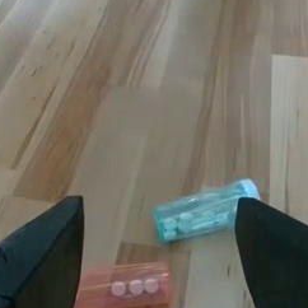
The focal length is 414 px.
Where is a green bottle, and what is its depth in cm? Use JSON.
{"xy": [204, 209], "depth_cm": 24.4}
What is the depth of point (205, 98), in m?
0.323
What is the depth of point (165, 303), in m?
0.225
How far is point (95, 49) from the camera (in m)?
0.375
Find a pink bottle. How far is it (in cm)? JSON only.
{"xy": [125, 288], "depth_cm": 22.7}
